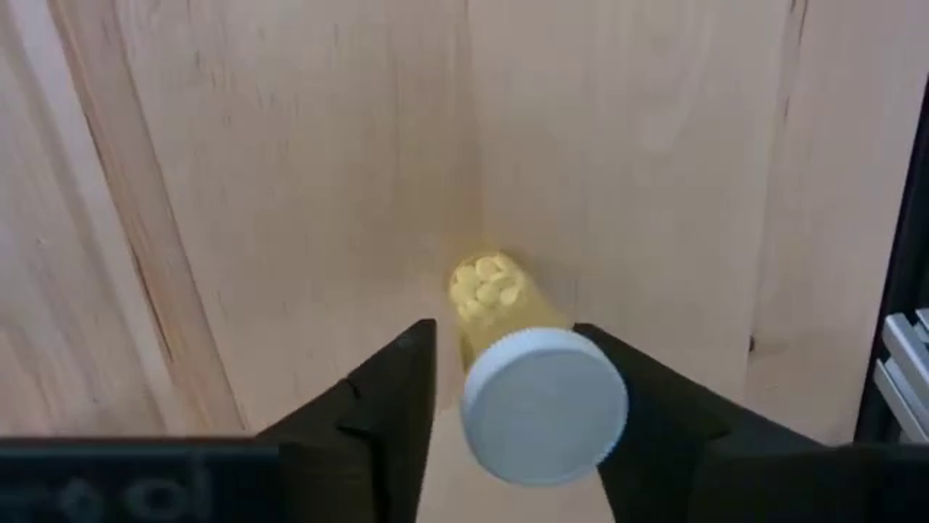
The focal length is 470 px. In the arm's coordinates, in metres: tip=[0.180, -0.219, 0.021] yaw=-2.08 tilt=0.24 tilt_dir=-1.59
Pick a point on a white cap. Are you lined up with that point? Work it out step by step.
White cap: pixel (545, 404)
Where the gripper would land: (511, 347)
Error right in the picture ≈ -0.005 m (measured in the arm's xy plane; from this camera angle, the point appears right of the landing spot)
Error up in the picture ≈ 0.004 m
Picture right, in the arm's axes = (cos(yaw), sin(yaw)) = (cos(-2.08), sin(-2.08)) = (-0.487, -0.873)
Picture up, in the arm's axes = (-sin(yaw), cos(yaw)) = (0.873, -0.487)
Move = error right × picture right + error up × picture up = -0.005 × (-0.487, -0.873) + 0.004 × (0.873, -0.487) = (0.006, 0.002) m
Goal = tip + move = (0.180, -0.219) + (0.006, 0.002) = (0.186, -0.217) m
Length of the move = √(0.006² + 0.002²) = 0.006 m
Lined up (within 0.02 m)? 0.006 < 0.02, so yes
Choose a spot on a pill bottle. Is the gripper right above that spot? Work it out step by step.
Pill bottle: pixel (507, 314)
Where the gripper would land: (511, 347)
Error right in the picture ≈ 0.003 m
Error up in the picture ≈ 0.003 m
Picture right, in the arm's axes = (cos(yaw), sin(yaw)) = (cos(-2.08), sin(-2.08)) = (-0.487, -0.873)
Picture up, in the arm's axes = (-sin(yaw), cos(yaw)) = (0.873, -0.487)
Move = error right × picture right + error up × picture up = 0.003 × (-0.487, -0.873) + 0.003 × (0.873, -0.487) = (0.001, -0.004) m
Goal = tip + move = (0.180, -0.219) + (0.001, -0.004) = (0.181, -0.223) m
Length of the move = √(0.001² + (-0.004)²) = 0.004 m
Lined up (within 0.02 m)? 0.004 < 0.02, so yes
